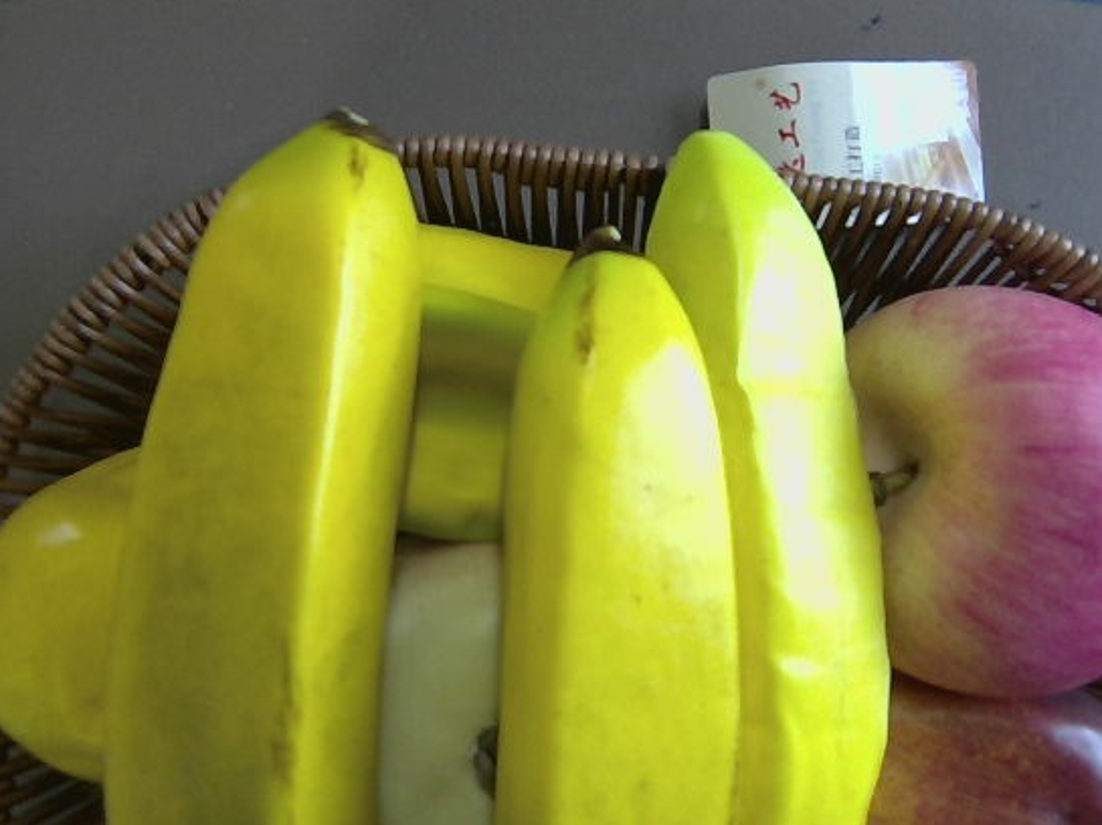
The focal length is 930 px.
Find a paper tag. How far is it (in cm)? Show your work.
Location: (874, 122)
Edges: (728, 130), (977, 130)
Size in pixels = 977 - 728 = 249 px
True size ~ 6.8 cm
Distance = focal length * true size / size in pixels = 930 * 6.8 / 249 = 25.4 cm
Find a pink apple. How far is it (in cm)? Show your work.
Location: (1040, 449)
Edges: (1011, 289), (1069, 685)
Size in pixels = sqrt((1069 - 1011)**2 + (685 - 289)**2) = 400 px
True size ~ 7.5 cm
Distance = focal length * true size / size in pixels = 930 * 7.5 / 400 = 17.4 cm
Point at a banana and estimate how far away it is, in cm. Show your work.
Location: (617, 682)
Edges: (504, 559), (732, 566)
Size in pixels = sqrt((732 - 504)**2 + (566 - 559)**2) = 228 px
True size ~ 3.7 cm
Distance = focal length * true size / size in pixels = 930 * 3.7 / 228 = 15.1 cm
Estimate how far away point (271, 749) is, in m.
0.140
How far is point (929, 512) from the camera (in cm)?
17.3
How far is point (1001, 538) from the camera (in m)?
0.164
